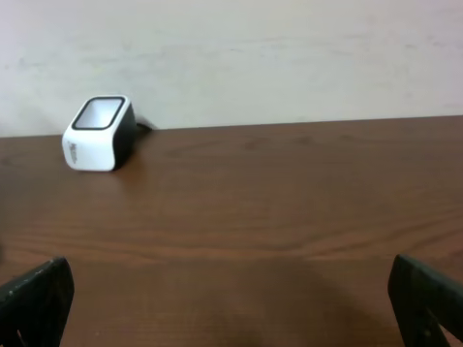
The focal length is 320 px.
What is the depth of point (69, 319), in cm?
27.4
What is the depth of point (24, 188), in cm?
46.6
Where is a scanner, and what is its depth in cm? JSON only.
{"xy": [100, 133], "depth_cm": 45.9}
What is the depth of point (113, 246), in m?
0.35
